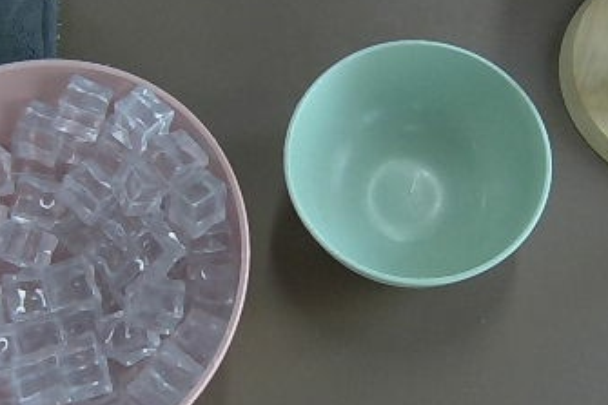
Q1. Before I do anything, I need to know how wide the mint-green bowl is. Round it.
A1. 13 cm

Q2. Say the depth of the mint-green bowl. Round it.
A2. 47 cm

